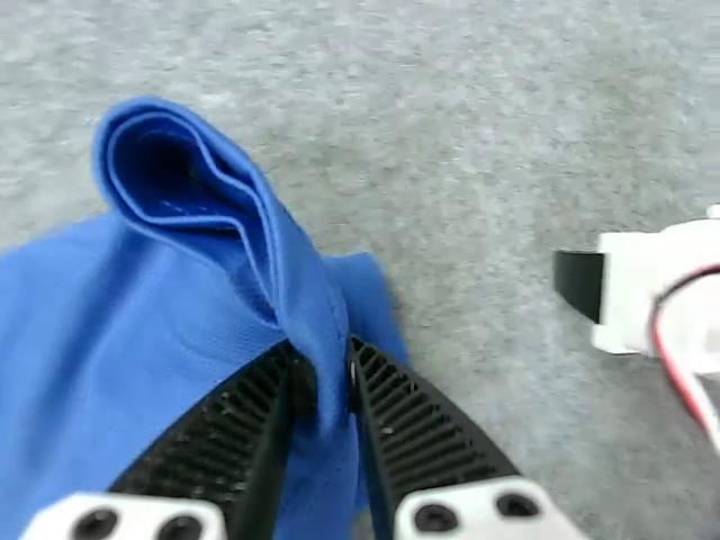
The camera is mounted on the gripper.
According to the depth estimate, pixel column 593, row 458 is 0.22 metres from the camera.
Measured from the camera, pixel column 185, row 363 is 0.17 metres away.
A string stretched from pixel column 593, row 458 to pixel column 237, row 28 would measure 0.26 metres.
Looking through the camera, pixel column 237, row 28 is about 0.26 metres away.
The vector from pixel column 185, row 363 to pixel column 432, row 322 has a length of 0.11 metres.
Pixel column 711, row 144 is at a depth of 0.29 metres.
